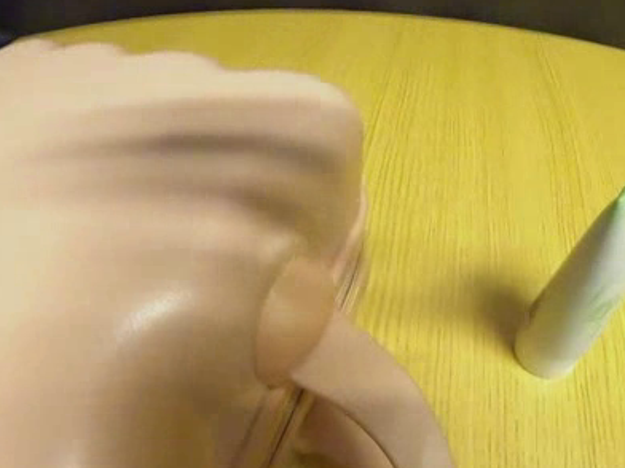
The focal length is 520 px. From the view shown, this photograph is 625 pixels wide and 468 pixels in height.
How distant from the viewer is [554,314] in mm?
205

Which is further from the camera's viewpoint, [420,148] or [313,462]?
[420,148]

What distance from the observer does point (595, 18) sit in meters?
0.462

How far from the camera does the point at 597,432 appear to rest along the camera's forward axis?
0.693 feet

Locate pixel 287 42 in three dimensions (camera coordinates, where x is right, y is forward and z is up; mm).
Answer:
(-38, 492, 221)

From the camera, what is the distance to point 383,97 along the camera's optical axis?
16.25 inches

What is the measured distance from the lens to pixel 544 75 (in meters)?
0.436

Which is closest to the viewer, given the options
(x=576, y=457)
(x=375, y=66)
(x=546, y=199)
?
(x=576, y=457)

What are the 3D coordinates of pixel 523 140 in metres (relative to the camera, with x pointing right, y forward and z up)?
(0.159, 0.368, 0.087)

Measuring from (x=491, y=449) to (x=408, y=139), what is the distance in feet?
0.841

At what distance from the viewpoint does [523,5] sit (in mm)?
479

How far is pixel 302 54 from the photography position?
0.472 metres

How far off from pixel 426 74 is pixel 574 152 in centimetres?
15.9

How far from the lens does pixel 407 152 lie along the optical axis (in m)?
0.364

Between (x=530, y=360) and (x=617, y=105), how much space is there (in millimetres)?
324

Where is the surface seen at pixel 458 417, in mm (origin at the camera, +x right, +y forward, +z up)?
(69, 230, -104)

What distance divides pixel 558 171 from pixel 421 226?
12.4 cm

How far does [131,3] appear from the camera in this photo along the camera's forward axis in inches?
21.89

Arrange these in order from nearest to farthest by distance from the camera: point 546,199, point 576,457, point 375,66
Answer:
point 576,457
point 546,199
point 375,66

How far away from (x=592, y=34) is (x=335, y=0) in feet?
0.964

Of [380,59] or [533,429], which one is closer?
[533,429]

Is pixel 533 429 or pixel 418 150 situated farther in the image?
pixel 418 150

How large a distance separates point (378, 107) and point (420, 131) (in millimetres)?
47
